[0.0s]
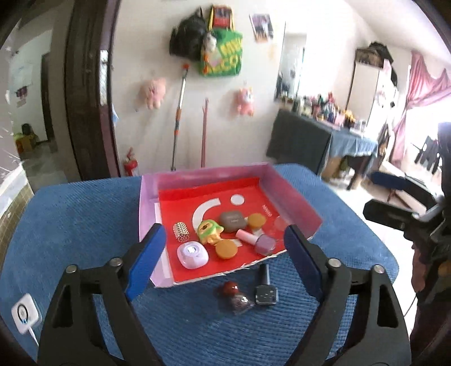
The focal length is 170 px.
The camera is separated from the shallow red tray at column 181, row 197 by 14 in.
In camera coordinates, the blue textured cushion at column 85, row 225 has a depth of 10 in.
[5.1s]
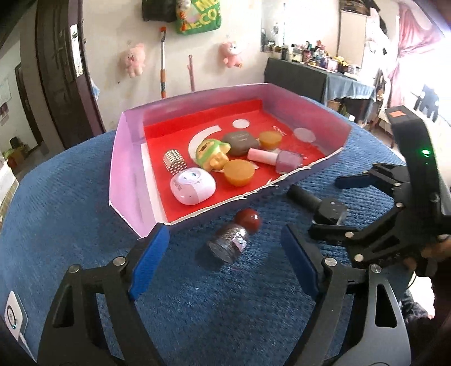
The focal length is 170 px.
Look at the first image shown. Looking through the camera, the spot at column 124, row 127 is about 43 in away.
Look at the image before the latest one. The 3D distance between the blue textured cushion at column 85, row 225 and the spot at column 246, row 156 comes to 62 in.
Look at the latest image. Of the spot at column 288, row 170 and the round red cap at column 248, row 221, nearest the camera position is the round red cap at column 248, row 221.
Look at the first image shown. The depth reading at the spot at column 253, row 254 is 11 in.
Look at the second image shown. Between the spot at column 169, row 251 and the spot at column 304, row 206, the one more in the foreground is the spot at column 169, row 251.
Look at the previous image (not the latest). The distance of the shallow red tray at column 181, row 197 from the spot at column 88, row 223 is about 8 in.
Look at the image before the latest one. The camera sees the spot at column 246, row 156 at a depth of 67 in.
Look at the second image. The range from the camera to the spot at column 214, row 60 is 42 in.
